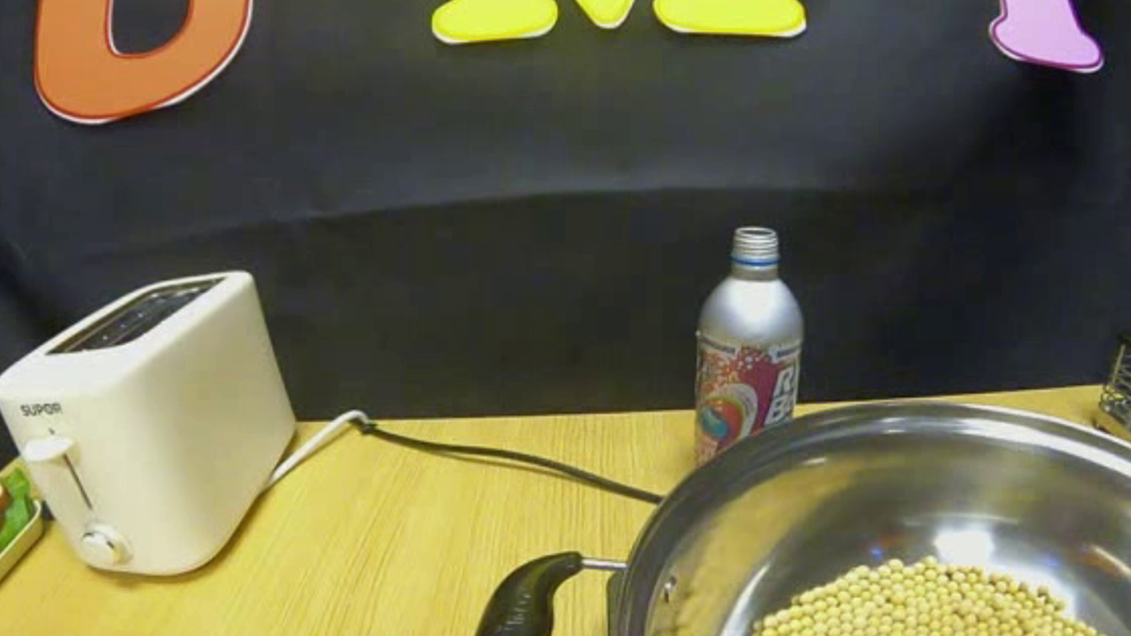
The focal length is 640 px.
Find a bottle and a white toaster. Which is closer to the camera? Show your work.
Bottle: at (750, 313), depth: about 35.7 cm
White toaster: at (148, 414), depth: about 29.5 cm
Comparison: 29.5 < 35.7
Closer: white toaster
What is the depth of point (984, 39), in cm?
46.0
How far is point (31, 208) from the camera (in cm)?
49.5
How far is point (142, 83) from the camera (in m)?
0.457
